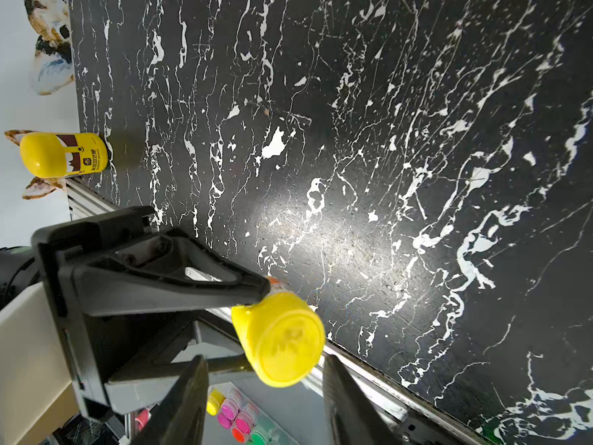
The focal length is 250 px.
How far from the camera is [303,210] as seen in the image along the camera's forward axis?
0.33 m

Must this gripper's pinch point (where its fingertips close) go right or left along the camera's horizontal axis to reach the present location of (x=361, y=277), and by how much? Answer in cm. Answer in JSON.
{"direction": "right", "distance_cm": 9.1}

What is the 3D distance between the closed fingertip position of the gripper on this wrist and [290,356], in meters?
0.01

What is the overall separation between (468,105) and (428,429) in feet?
1.20

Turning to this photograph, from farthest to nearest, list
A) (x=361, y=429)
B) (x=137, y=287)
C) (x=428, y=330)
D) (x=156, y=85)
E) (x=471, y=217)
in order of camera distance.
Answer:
(x=156, y=85) > (x=428, y=330) > (x=471, y=217) > (x=137, y=287) > (x=361, y=429)

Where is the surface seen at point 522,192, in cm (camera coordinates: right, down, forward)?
(19.7, -2.4, 24.8)

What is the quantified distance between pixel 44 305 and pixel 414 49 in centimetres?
32.5

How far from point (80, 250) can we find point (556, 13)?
0.35 metres

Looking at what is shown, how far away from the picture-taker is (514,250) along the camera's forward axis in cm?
26.1

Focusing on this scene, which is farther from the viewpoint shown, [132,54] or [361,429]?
[132,54]

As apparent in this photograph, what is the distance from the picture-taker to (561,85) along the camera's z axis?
0.22 m

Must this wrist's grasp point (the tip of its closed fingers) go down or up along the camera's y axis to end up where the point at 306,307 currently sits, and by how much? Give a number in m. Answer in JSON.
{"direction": "up", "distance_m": 0.019}

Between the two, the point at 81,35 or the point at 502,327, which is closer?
the point at 502,327

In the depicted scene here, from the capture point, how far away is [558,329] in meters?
0.27

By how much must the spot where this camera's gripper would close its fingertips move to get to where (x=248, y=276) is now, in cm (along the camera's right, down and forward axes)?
(-1.2, -2.8, 2.0)

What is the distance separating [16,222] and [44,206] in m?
0.06

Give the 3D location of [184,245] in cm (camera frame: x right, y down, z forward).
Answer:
(-6.4, 1.2, 13.4)

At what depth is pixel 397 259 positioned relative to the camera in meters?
0.30

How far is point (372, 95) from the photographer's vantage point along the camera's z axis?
0.885 ft

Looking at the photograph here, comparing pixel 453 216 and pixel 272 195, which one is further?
pixel 272 195

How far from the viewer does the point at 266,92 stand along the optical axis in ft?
1.01

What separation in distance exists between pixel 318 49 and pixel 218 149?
17.6 cm

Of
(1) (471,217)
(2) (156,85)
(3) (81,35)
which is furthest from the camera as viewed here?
(3) (81,35)

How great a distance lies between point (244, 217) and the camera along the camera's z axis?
371 millimetres

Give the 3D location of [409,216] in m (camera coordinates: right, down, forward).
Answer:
(0.119, -0.006, 0.286)

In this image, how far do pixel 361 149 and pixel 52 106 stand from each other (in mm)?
656

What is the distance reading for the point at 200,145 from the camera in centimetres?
36.8
